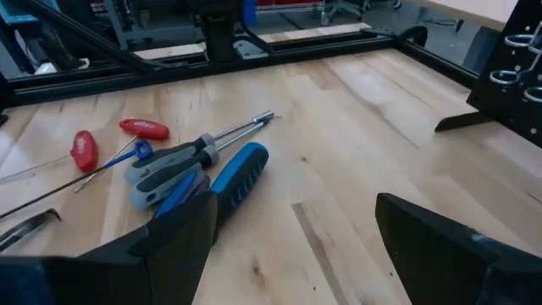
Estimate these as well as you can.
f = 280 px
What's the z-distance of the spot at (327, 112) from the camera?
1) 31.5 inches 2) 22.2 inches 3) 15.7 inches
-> 3) 15.7 inches
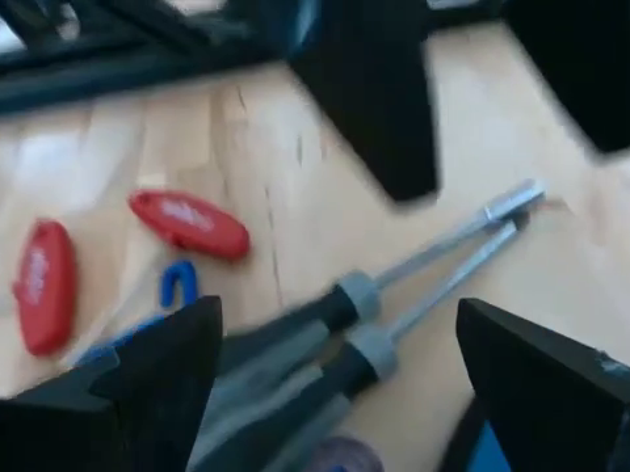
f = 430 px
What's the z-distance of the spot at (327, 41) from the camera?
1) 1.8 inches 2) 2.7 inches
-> 2) 2.7 inches
